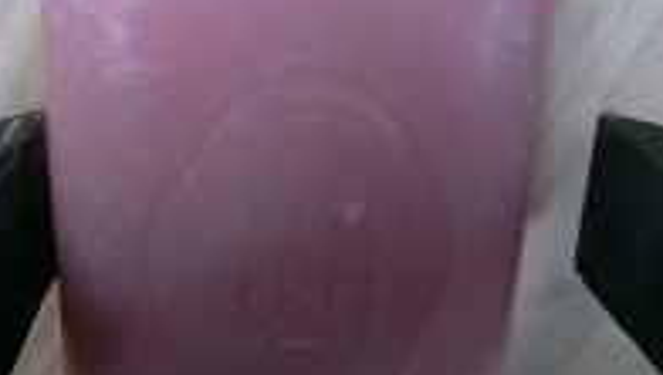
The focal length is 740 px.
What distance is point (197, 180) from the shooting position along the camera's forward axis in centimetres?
6.4

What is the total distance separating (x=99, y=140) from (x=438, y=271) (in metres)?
0.03

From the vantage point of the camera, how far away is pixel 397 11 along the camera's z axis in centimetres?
6.1

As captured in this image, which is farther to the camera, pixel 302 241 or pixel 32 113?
pixel 32 113

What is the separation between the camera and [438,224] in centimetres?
6.9

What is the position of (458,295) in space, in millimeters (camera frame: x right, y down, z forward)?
(12, 10, 72)

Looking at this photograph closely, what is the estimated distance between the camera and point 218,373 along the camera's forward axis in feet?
0.23

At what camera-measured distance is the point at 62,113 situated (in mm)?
62

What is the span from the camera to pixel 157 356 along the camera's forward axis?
0.07 metres

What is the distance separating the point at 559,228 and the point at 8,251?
7.8 cm

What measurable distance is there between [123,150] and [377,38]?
2.4 centimetres

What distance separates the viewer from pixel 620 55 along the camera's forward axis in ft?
0.34

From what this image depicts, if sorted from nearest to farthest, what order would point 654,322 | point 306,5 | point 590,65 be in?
point 306,5 < point 654,322 < point 590,65

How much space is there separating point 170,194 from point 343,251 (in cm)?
1.7

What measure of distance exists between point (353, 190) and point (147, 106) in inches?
0.77

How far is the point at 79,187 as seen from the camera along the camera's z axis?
0.06 m

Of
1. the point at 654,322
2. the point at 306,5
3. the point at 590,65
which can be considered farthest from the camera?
the point at 590,65

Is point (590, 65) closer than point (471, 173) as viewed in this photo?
No

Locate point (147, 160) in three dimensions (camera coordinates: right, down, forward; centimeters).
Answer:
(-1.6, -0.2, 6.3)

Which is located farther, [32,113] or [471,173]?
[32,113]

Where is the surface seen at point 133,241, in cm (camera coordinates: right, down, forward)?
(-1.8, 0.5, 6.6)

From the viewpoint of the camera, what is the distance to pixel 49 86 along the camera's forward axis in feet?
0.21
